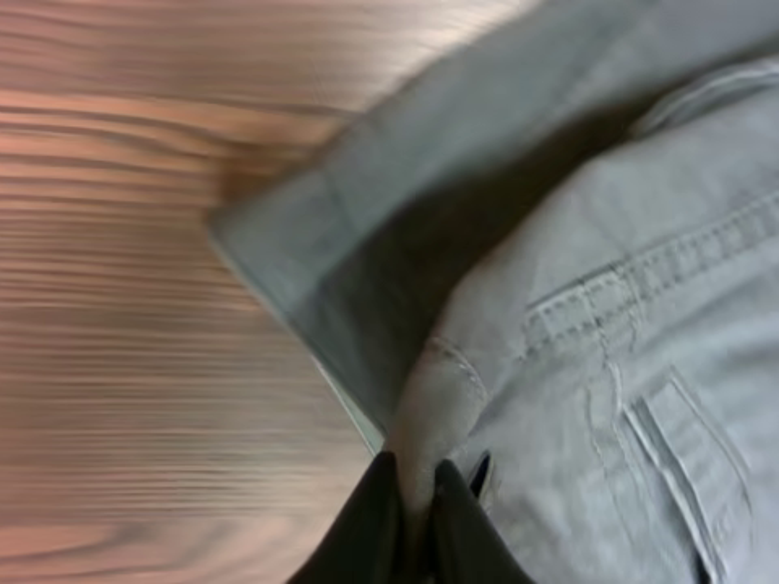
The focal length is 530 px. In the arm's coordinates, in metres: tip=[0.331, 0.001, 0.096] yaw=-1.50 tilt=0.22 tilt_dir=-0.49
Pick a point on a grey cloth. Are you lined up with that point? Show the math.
Grey cloth: pixel (677, 349)
Spot straight below the gripper: (381, 305)
Error right in the image ≈ 0.124 m
Error up in the image ≈ -0.023 m
Image right, in the arm's axes = (cos(yaw), sin(yaw)) = (cos(-1.50), sin(-1.50)) = (0.071, -0.997)
Image up, in the arm's axes = (-sin(yaw), cos(yaw)) = (0.997, 0.071)
Move = error right × image right + error up × image up = 0.124 × (0.071, -0.997) + (-0.023) × (0.997, 0.071) = (-0.014, -0.125) m
Goal = tip + move = (0.331, 0.001) + (-0.014, -0.125) = (0.317, -0.124) m
Length of the move = √((-0.014)² + (-0.125)²) = 0.126 m
Lined up (within 0.02 m)? 0.126 ≥ 0.02, so no
